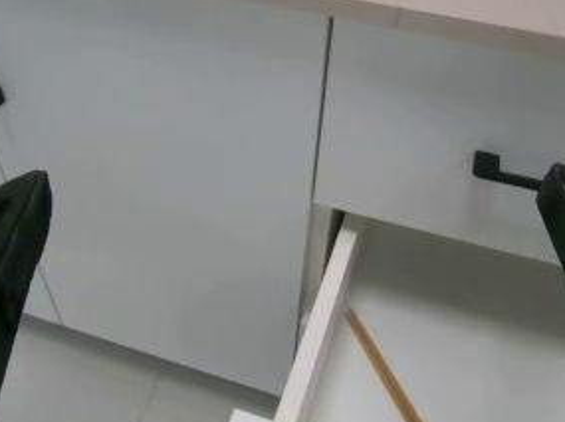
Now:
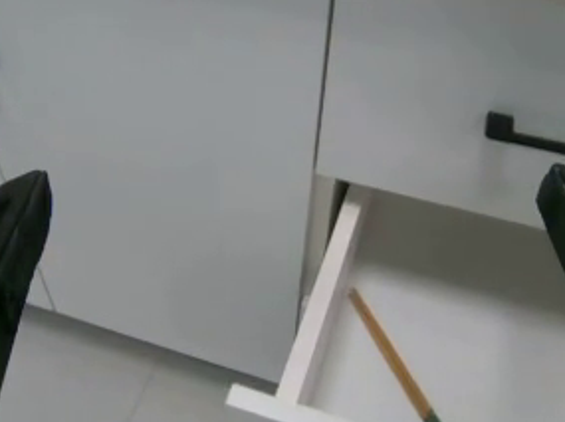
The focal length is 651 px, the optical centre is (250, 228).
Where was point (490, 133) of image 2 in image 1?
[478, 171]
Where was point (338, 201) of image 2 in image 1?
[334, 228]
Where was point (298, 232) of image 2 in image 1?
[297, 257]
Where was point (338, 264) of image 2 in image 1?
[335, 286]
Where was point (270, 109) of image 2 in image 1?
[270, 144]
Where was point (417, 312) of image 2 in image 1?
[411, 332]
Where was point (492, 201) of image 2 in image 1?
[483, 232]
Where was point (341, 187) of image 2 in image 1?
[338, 215]
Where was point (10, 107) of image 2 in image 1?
[22, 138]
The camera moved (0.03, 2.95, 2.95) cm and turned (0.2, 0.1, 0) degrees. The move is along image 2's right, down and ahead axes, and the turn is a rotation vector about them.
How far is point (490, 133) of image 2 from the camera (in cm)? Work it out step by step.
In image 1: (478, 171)
Lens distortion: small
Without the rotation = (478, 171) rotated by (-0.2, -0.1, 0) degrees = (477, 173)
Disparity in y = 173 - 133 = 40 px
Pixels from centre = 173 - 228 = -55 px
Depth = (focal length × move down - pixels from centre × move ahead) / disparity = (651 × 2.95 - (-55) × 2.95) / 40 = (1920.45 - (-162.25)) / 40 = 2082.7 / 40 = 52.1 cm
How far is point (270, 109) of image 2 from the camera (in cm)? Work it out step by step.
In image 1: (270, 144)
Lens distortion: small
Without the rotation = (270, 144) rotated by (-0.2, -0.1, 0) degrees = (269, 146)
Disparity in y = 146 - 109 = 37 px
Pixels from centre = 146 - 228 = -82 px
Depth = (focal length × move down - pixels from centre × move ahead) / disparity = (651 × 2.95 - (-82) × 2.95) / 37 = (1920.45 - (-241.9)) / 37 = 2162.35 / 37 = 58.4 cm
